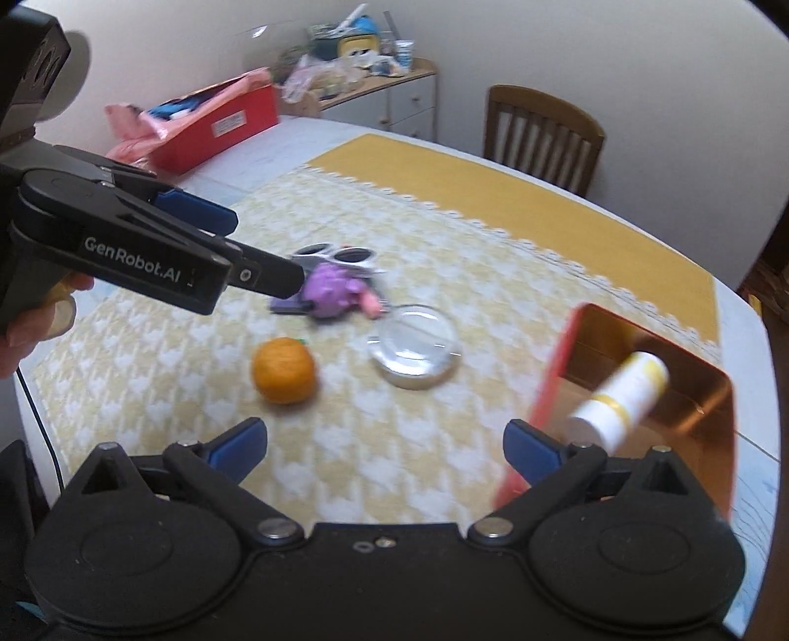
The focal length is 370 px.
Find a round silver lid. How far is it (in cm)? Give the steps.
Pixel: (414, 348)
Edge pixels: (384, 375), (447, 316)
Apparent size = sqrt((447 - 384)^2 + (375 - 316)^2) = 86 px
Real size: about 7.4 cm
Distance from the camera = focal length * real size / apparent size = 370 * 7.4 / 86 = 31.8 cm
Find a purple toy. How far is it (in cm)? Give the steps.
Pixel: (330, 288)
Edge pixels: (318, 317), (344, 270)
Apparent size = sqrt((344 - 318)^2 + (317 - 270)^2) = 54 px
Real size: about 4.9 cm
Distance from the camera = focal length * real size / apparent size = 370 * 4.9 / 54 = 33.6 cm
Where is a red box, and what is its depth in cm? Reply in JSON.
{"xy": [247, 114], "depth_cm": 63.7}
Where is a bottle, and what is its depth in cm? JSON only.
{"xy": [626, 397], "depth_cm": 22.7}
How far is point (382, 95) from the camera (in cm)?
86.9
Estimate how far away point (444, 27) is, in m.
0.878
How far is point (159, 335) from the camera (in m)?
0.337
